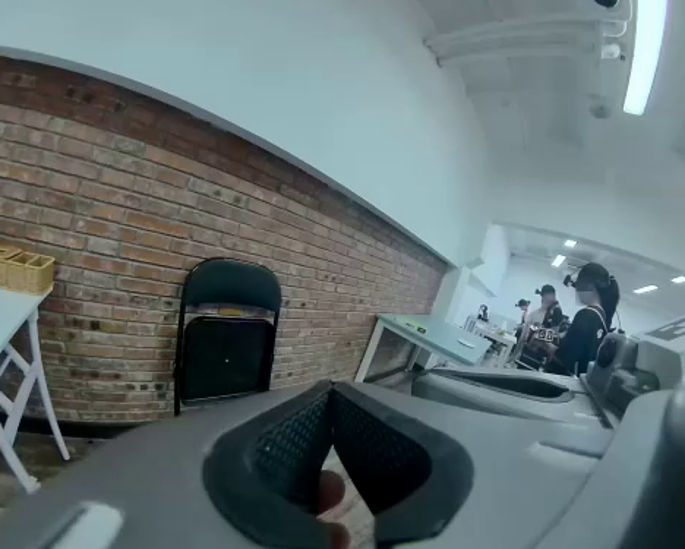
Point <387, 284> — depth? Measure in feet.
roughly 5.7ft
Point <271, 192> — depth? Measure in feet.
roughly 2.9ft
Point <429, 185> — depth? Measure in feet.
roughly 5.0ft
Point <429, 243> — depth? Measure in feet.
roughly 5.8ft
